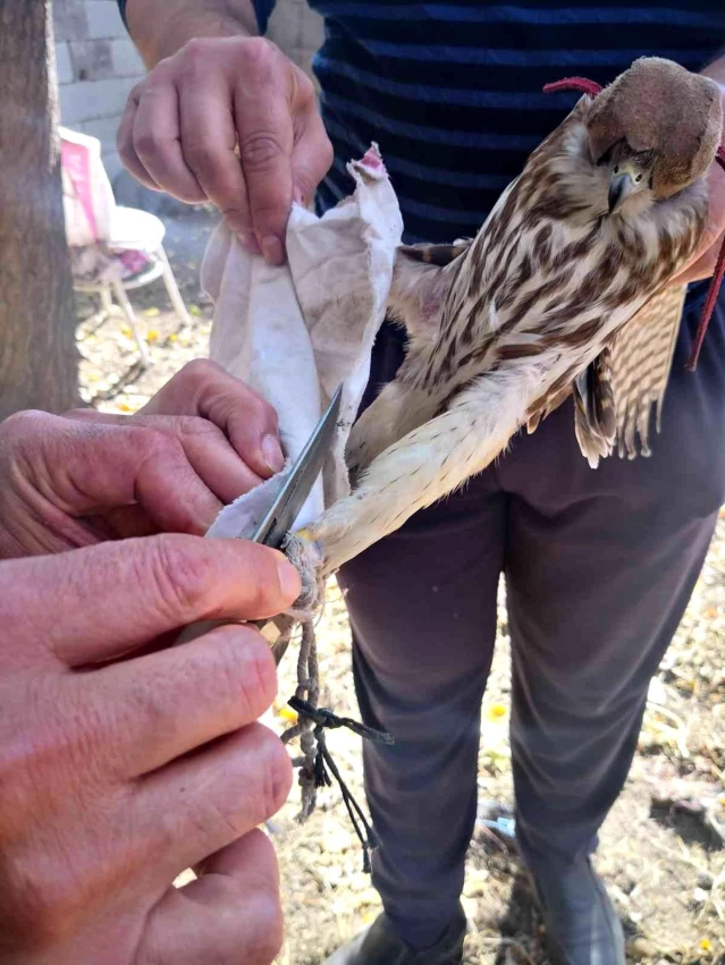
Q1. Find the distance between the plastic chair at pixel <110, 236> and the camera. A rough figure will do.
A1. 346cm

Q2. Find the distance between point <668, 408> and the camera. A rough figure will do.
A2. 132cm

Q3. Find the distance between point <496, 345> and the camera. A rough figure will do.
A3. 122cm

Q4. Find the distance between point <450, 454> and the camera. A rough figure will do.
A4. 111cm

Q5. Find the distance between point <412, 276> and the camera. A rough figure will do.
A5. 129cm

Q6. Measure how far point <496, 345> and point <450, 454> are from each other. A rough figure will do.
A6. 17cm

